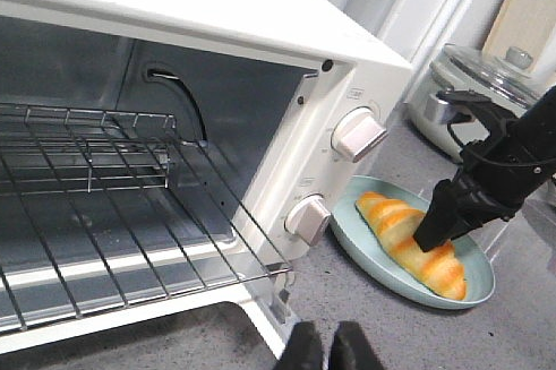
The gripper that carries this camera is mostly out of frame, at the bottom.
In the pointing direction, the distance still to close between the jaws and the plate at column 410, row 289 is 13 in.
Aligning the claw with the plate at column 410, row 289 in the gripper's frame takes 3 in right and 7 in down.
